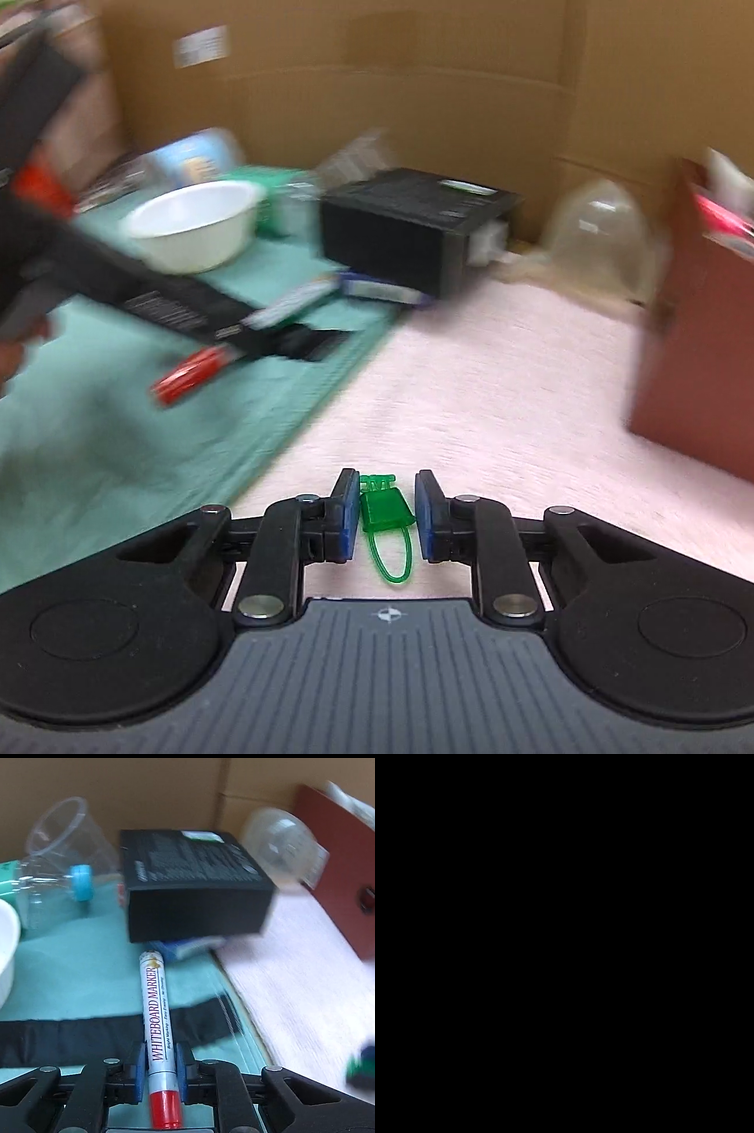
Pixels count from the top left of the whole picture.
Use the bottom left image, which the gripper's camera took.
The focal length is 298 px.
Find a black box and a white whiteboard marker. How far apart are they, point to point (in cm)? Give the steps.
Black box: pixel (194, 886), depth ≈ 17.6 cm
White whiteboard marker: pixel (157, 1011), depth ≈ 15.5 cm
Offset in the image plane ≈ 7.7 cm
Depth offset = 17.6 - 15.5 = 2.1 cm
Distance = √(offset in the image plane² + depth offset²) = √(7.7² + 2.1²) = 8.0 cm
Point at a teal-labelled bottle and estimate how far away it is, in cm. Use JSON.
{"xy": [6, 890], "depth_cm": 20.0}
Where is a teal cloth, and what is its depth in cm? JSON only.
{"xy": [76, 984], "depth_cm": 20.3}
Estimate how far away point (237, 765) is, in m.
0.234
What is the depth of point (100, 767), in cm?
21.7
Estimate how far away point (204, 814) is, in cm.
27.7
